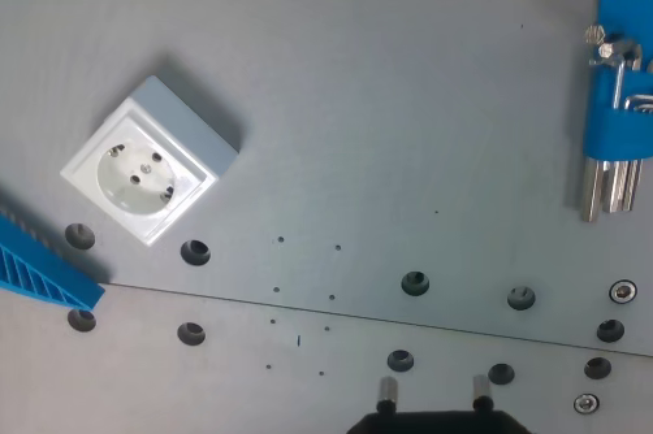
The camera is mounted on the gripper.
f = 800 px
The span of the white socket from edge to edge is 7 centimeters.
